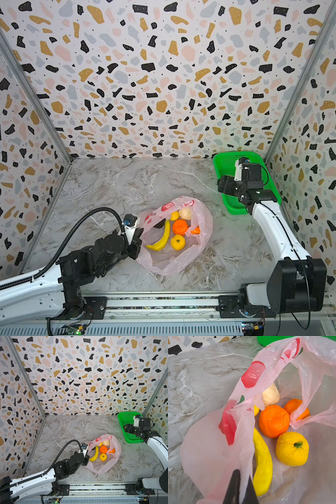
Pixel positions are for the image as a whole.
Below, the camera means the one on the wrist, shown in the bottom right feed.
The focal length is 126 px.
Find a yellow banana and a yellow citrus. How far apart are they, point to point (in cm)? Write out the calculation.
Yellow banana: pixel (262, 463), depth ≈ 24.0 cm
Yellow citrus: pixel (292, 448), depth ≈ 23.9 cm
Offset in the image plane ≈ 6.1 cm
Depth offset = 24.0 - 23.9 = 0.1 cm
Straight-line distance = √(offset in the image plane² + depth offset²) = √(6.1² + 0.1²) = 6.1 cm
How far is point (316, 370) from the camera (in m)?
0.23
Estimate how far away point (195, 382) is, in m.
0.43
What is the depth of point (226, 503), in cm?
6.4
